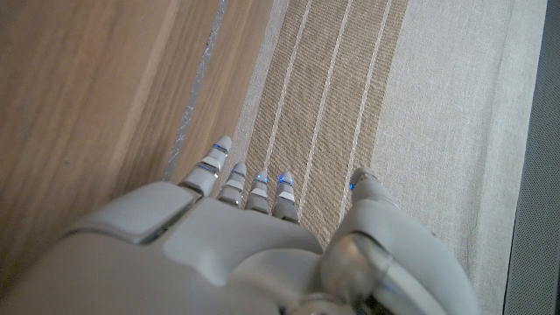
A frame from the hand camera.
[request] Work out how far the point at [507, 25] is from the camera's viewpoint.
(A) 338 millimeters (B) 198 millimeters (C) 116 millimeters (D) 576 millimeters
[reply] D
[request] Need depth of the point at [424, 147] from the camera.
(A) 519 millimeters (B) 1085 millimeters
[reply] A
[request] How far into the scene is the point at [264, 164], counting from the camera?
(A) 476 millimeters (B) 298 millimeters
[reply] A
